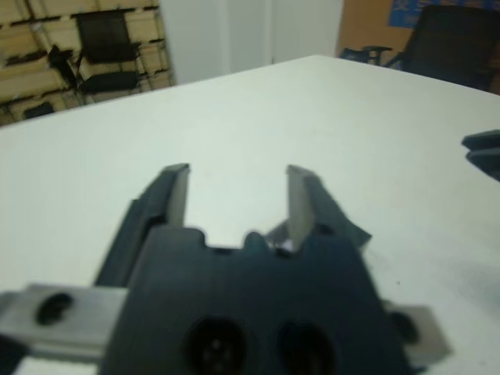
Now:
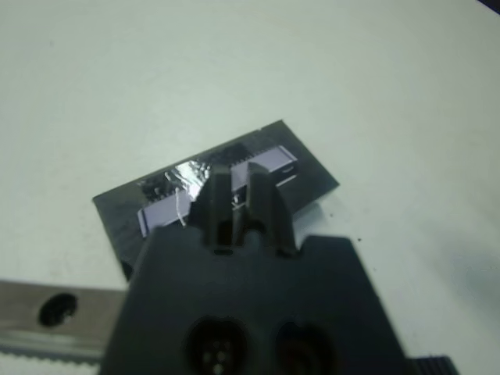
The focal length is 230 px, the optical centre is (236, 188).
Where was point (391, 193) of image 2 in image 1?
[414, 244]
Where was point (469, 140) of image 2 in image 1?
[464, 191]
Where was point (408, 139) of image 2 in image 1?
[413, 201]
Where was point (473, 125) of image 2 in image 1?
[463, 179]
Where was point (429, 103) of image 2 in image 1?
[420, 170]
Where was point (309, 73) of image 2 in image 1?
[321, 168]
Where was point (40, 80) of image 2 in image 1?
hidden
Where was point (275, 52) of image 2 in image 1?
[292, 159]
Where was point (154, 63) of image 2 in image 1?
[214, 183]
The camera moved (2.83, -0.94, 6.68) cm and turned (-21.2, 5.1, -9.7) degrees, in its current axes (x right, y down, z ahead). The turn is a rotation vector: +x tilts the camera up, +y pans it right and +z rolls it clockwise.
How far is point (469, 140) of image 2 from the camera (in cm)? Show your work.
Match in image 1: (464, 191)
Lens distortion: too large to triangulate
Depth by eye ~ 20.4 cm
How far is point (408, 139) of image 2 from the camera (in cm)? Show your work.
Match in image 1: (413, 201)
Lens distortion: small
Corrected for the turn = (413, 201) rotated by (21.2, -5.1, 9.7) degrees = (389, 144)
Disparity in x = 389 - 408 = -19 px
Pixels from centre = 389 - 236 = 153 px
Depth = (focal length * move right - pixels from centre * move ahead) / disparity = (230 * 2.83 - 153 * 6.68) / (-19) = (650.9 - 1022.04) / (-19) = -371.14 / (-19) = 19.5 cm
